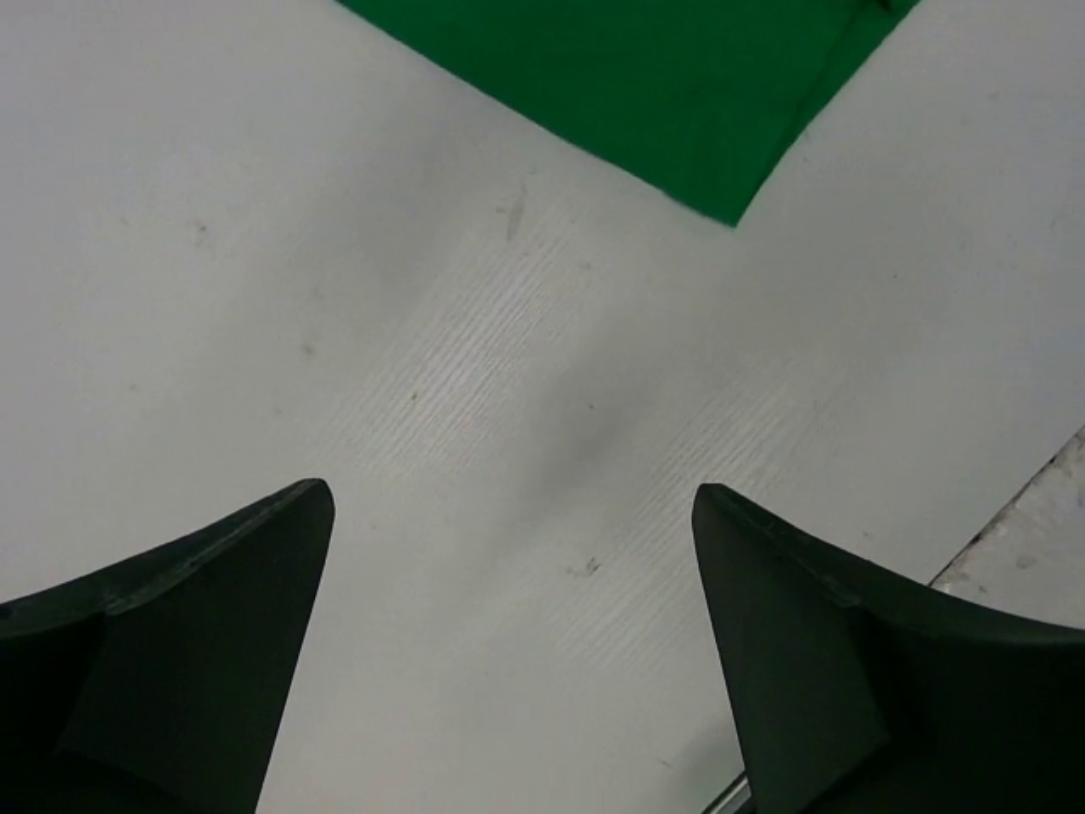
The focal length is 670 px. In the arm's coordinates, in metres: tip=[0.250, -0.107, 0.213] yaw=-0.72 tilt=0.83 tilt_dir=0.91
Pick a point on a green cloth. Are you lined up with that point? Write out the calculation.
Green cloth: at (687, 92)
Where the gripper would land if lowered vertically: (552, 430)
Error right in the image ≈ 0.065 m
Error up in the image ≈ 0.166 m
Image right, in the arm's axes = (cos(yaw), sin(yaw)) = (cos(-0.72), sin(-0.72)) = (0.752, -0.659)
Image up, in the arm's axes = (-sin(yaw), cos(yaw)) = (0.659, 0.752)
Move = error right × image right + error up × image up = 0.065 × (0.752, -0.659) + 0.166 × (0.659, 0.752) = (0.158, 0.082) m
New position = tip + move = (0.250, -0.107) + (0.158, 0.082) = (0.408, -0.025) m
Length of the move = √(0.158² + 0.082²) = 0.178 m
Lined up (within 0.02 m)? 0.178 ≥ 0.02, so no
